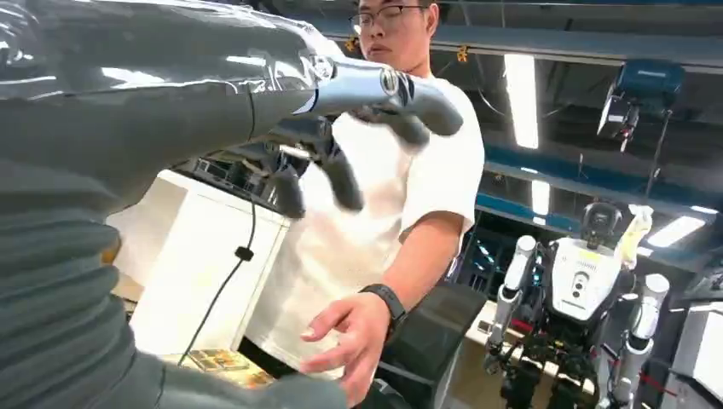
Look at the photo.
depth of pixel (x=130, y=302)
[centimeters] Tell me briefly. The depth is 66.1 cm.
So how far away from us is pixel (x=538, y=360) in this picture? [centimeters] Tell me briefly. It's about 178.0 cm away.
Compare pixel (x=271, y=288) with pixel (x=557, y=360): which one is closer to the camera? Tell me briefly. That would be pixel (x=271, y=288).
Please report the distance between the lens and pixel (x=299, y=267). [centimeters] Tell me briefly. Looks like 70.3 cm.
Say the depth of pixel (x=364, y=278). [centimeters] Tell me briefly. About 67.2 cm.
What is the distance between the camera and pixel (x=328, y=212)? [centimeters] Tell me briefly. It's 70.4 cm away.
